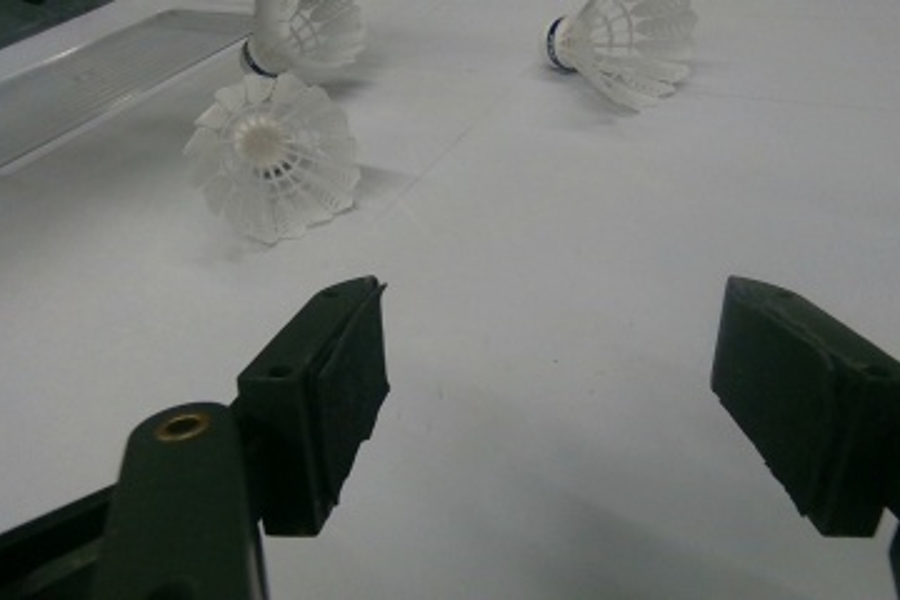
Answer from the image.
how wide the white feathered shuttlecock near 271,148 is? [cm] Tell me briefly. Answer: Just about 6.1 cm.
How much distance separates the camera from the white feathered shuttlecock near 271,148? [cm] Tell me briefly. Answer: Looks like 21.3 cm.
